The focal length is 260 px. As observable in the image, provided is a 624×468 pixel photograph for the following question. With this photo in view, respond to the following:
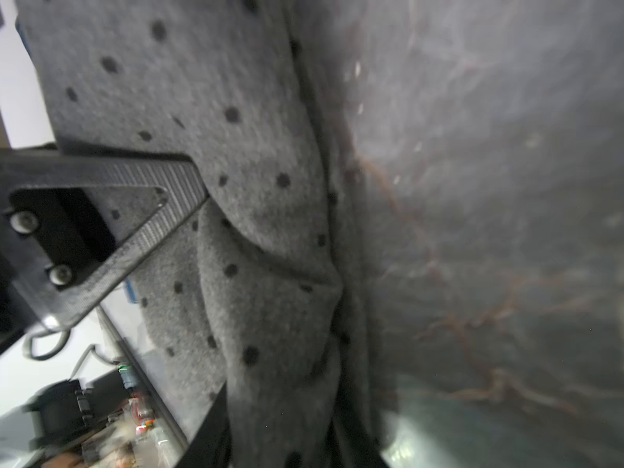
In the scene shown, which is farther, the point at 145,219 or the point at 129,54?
the point at 145,219

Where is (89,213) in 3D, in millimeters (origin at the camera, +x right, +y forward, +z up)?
(-88, 94, 8)

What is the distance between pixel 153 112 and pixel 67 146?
1.61 inches

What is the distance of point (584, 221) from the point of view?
5.4cm

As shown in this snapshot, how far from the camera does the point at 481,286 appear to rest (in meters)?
0.067

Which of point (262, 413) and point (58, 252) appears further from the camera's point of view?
point (58, 252)

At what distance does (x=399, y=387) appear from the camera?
8.8 centimetres

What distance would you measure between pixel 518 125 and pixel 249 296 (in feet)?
0.240

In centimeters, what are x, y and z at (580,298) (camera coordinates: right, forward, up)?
(5.2, 5.7, -1.2)

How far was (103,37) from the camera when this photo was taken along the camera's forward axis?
71 mm

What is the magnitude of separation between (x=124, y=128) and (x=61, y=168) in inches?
1.00

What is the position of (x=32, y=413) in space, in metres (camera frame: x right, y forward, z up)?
(-0.394, 0.325, -0.237)

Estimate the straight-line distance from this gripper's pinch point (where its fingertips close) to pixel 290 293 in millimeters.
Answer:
37

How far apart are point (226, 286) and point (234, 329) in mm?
12

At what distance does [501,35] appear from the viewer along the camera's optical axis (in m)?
0.055

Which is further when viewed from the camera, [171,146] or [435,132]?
[171,146]

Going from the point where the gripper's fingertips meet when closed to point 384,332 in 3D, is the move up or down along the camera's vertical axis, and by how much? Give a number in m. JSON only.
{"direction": "up", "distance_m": 0.021}

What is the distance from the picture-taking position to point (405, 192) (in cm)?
7.3

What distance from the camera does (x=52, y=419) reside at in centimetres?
33.8

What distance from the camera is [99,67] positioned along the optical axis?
0.246 ft

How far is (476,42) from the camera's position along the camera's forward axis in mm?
57

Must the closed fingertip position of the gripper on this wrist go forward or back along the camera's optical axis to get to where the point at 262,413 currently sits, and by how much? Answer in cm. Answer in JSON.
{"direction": "back", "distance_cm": 2.8}

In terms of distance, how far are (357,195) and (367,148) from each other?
13mm

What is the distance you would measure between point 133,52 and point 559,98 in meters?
0.102

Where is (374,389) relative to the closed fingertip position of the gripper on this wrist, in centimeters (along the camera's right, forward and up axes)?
(3.2, 0.1, 0.0)
